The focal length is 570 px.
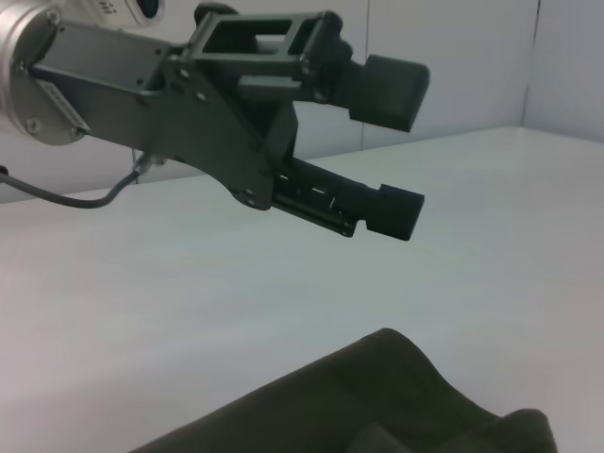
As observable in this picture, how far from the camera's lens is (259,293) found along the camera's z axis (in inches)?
18.46

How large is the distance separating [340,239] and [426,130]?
51.6cm

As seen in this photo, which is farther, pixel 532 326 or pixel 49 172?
pixel 49 172

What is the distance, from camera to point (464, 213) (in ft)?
2.173

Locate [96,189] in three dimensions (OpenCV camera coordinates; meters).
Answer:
(-0.276, -0.052, 0.754)

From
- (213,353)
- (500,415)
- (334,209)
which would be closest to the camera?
(334,209)

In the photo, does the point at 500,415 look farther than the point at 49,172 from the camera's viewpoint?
No

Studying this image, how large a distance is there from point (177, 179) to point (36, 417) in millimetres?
491

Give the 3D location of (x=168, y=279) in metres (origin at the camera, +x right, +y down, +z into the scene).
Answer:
(-0.119, 0.044, 0.491)

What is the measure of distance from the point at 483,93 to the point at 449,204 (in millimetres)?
466

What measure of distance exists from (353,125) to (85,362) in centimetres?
66.3

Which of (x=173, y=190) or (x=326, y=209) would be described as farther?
(x=173, y=190)

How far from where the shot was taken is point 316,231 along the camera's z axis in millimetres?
601

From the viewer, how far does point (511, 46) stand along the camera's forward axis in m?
1.067

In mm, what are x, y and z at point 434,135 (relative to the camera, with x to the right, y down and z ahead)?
(231, -171, 1044)

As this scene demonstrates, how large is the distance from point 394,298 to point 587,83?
0.749 metres

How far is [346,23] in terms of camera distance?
2.882 ft

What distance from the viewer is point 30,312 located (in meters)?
0.437

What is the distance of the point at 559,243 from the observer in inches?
22.74

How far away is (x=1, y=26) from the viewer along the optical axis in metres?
0.248

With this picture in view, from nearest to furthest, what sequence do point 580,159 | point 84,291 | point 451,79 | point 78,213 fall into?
point 84,291
point 78,213
point 580,159
point 451,79

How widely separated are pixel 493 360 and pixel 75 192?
0.549 meters

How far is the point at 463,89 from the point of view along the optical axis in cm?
104.2
